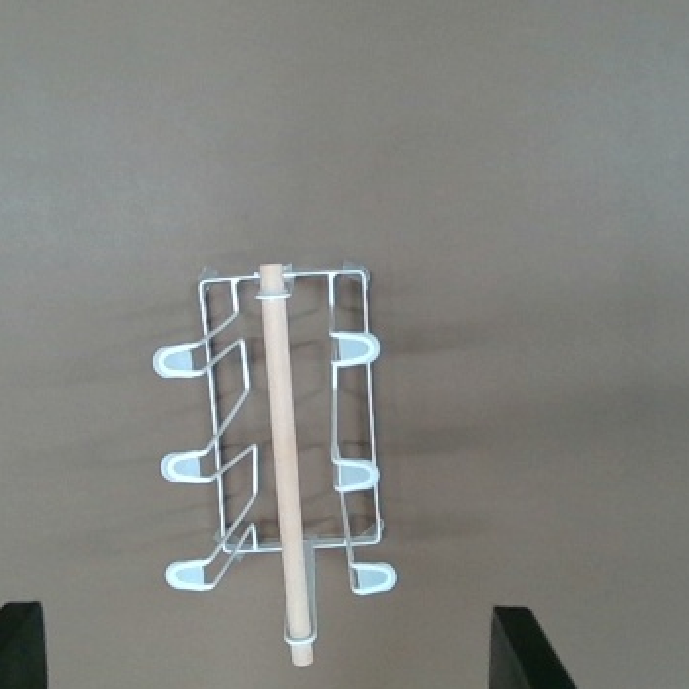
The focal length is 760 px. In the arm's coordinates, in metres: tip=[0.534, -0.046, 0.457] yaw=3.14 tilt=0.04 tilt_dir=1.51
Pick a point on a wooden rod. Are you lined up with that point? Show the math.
Wooden rod: pixel (273, 273)
Going straight down, the gripper lands at: (304, 371)
Error right in the image ≈ -0.012 m
Error up in the image ≈ 0.081 m
Image right, in the arm's axes = (cos(yaw), sin(yaw)) = (cos(3.14), sin(3.14)) = (-1.000, 0.002)
Image up, in the arm's axes = (-sin(yaw), cos(yaw)) = (-0.002, -1.000)
Move = error right × image right + error up × image up = -0.012 × (-1.000, 0.002) + 0.081 × (-0.002, -1.000) = (0.012, -0.081) m
New position = tip + move = (0.534, -0.046) + (0.012, -0.081) = (0.546, -0.127) m
Distance to move = √(0.012² + (-0.081)²) = 0.082 m
Lined up (within 0.02 m)? 0.082 ≥ 0.02, so no
